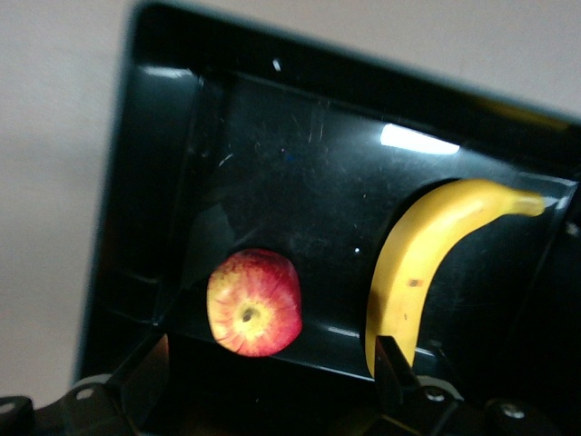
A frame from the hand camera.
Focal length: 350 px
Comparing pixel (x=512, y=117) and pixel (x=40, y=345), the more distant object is pixel (x=40, y=345).
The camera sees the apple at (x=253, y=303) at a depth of 8.9 inches.
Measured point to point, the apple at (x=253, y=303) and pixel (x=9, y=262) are 9.0 inches apart.
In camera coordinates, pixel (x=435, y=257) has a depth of 9.8 inches.
